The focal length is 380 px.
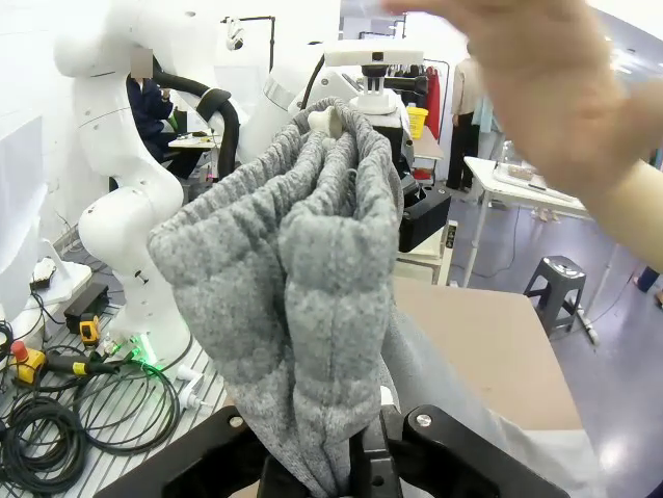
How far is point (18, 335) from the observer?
68.3 cm

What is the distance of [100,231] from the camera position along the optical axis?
23.04 inches

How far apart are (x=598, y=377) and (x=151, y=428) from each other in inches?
84.85

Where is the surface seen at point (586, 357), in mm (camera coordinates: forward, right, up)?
(1810, 1516, -631)

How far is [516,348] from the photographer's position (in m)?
0.659

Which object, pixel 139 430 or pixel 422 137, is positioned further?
pixel 422 137

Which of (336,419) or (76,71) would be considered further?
(76,71)

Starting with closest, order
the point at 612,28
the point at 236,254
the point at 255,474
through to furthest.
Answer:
the point at 236,254
the point at 255,474
the point at 612,28

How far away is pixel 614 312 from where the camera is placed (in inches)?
86.56

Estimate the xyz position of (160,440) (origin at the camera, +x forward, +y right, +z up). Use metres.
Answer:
(0.579, -0.315, -0.349)

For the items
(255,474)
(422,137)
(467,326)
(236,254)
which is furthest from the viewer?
(422,137)

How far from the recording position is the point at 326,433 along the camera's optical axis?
74mm

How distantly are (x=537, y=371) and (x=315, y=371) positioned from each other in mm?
689

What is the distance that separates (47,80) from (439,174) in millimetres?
4230

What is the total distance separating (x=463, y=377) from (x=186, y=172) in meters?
2.828

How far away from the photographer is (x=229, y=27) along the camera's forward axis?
2.192 m

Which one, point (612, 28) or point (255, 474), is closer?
point (255, 474)

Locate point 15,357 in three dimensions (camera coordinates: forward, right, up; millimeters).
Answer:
(608, -718, -238)

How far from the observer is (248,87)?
2341 mm

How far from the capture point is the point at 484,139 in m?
3.530

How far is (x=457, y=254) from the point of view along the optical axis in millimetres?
2887

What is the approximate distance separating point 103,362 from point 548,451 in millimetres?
837

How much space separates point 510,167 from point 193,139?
1.937 m
